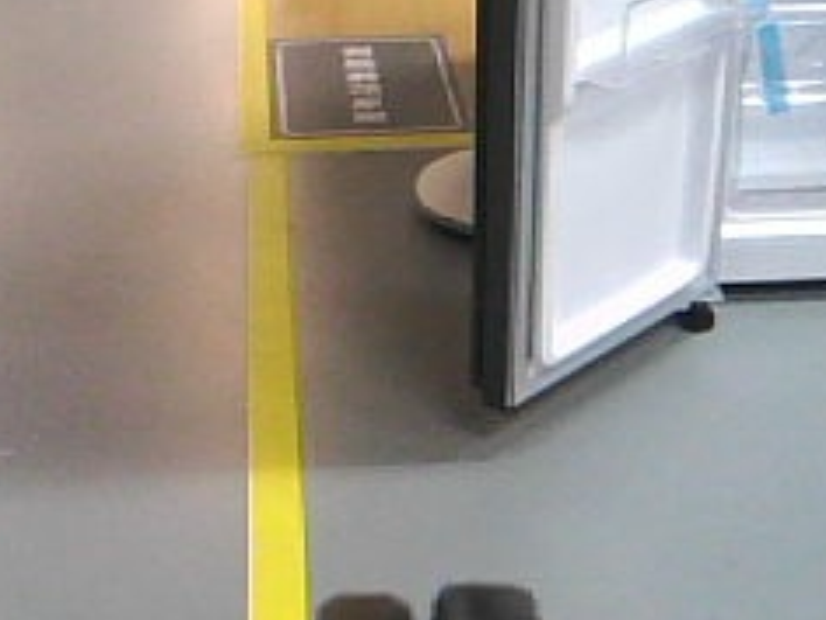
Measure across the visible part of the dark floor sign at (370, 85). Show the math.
True size: about 27.9 cm
Endpoints: (279, 89), (454, 83)
Apparent size = sqrt((454 - 279)^2 + (89 - 83)^2) = 175 px
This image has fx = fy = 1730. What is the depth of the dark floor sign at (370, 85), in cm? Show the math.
Depth = focal length * true size / apparent size = 1730 * 27.9 / 175 = 275.8 cm
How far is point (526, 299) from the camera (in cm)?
173.4
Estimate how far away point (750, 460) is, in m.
1.792
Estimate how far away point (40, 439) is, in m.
1.840
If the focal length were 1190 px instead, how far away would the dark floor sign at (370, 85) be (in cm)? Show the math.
Depth = focal length * true size / apparent size = 1190 * 27.9 / 175 = 189.7 cm
